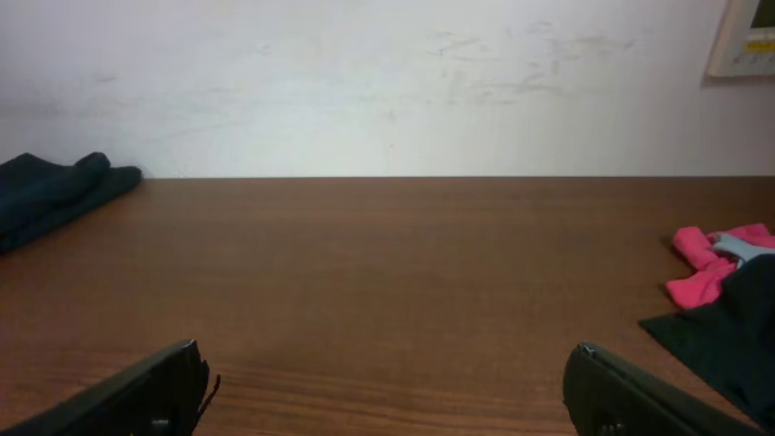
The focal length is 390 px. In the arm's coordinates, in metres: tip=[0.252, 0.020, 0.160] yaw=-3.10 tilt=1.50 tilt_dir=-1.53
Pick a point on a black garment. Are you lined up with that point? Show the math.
Black garment: at (717, 334)
Spot straight below the gripper: below the image
Offset right in the image ≈ 0.250 m
Offset up in the image ≈ 0.157 m
Image right, in the arm's axes = (cos(yaw), sin(yaw)) = (cos(-3.10), sin(-3.10)) = (-0.999, -0.042)
Image up, in the arm's axes = (-sin(yaw), cos(yaw)) = (0.042, -0.999)
Move = offset right × image right + offset up × image up = 0.250 × (-0.999, -0.042) + 0.157 × (0.042, -0.999) = (-0.243, -0.167) m
Goal = tip + move = (0.252, 0.020) + (-0.243, -0.167) = (0.009, -0.147) m
Length of the move = √((-0.243)² + (-0.167)²) = 0.295 m
Lined up (within 0.02 m)? 0.295 ≥ 0.02, so no
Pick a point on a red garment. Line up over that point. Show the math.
Red garment: at (695, 291)
Spot straight below the gripper: below the image
Offset right in the image ≈ 0.261 m
Offset up in the image ≈ 0.200 m
Image right, in the arm's axes = (cos(yaw), sin(yaw)) = (cos(-3.10), sin(-3.10)) = (-0.999, -0.042)
Image up, in the arm's axes = (-sin(yaw), cos(yaw)) = (0.042, -0.999)
Move = offset right × image right + offset up × image up = 0.261 × (-0.999, -0.042) + 0.200 × (0.042, -0.999) = (-0.252, -0.211) m
Goal = tip + move = (0.252, 0.020) + (-0.252, -0.211) = (0.000, -0.191) m
Length of the move = √((-0.252)² + (-0.211)²) = 0.329 m
Lined up already (within 0.02 m)? 0.329 ≥ 0.02, so no
